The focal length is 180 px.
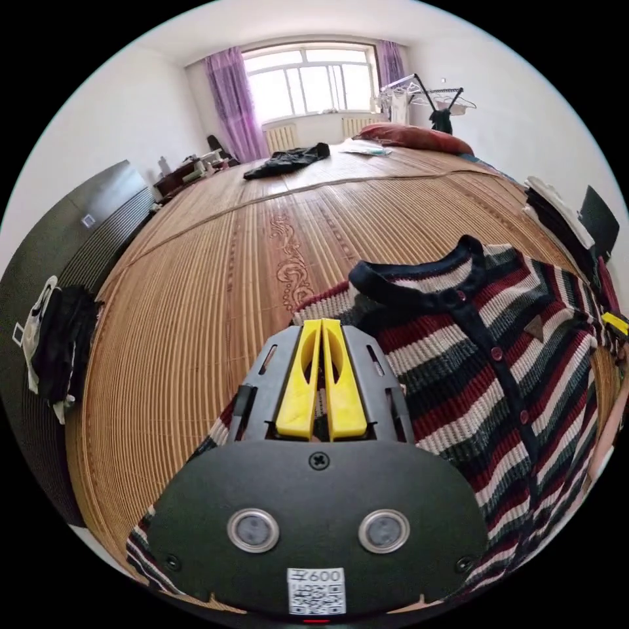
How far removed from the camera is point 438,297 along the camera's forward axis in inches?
8.80

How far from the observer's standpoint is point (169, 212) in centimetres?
76.8

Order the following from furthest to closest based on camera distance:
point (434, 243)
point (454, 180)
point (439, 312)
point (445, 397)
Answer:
point (454, 180), point (434, 243), point (439, 312), point (445, 397)

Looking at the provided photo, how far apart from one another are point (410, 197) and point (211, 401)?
1.984ft

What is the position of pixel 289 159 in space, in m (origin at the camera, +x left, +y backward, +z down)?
(0.125, -0.664, -0.745)

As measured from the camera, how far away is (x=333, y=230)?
338 mm

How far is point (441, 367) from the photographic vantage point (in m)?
0.185

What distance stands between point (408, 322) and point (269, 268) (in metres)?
0.236

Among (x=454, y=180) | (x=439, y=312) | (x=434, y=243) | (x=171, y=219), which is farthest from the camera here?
(x=171, y=219)

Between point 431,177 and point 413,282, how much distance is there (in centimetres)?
56.4

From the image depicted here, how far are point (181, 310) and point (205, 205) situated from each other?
58.4 centimetres

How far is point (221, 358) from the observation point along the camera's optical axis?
0.233m

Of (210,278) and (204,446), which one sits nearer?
(204,446)

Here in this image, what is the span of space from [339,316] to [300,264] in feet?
0.409

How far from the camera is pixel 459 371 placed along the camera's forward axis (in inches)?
7.00

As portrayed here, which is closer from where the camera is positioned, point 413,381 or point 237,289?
point 413,381

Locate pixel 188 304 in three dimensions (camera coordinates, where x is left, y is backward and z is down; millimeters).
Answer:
(244, -300, -29)

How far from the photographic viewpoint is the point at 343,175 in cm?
51.2

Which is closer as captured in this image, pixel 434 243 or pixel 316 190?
pixel 434 243

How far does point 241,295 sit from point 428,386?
0.968ft

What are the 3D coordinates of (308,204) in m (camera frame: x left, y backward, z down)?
(0.021, -0.411, -0.288)

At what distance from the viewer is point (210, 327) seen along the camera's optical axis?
26.4cm

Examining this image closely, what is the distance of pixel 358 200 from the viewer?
39.4cm
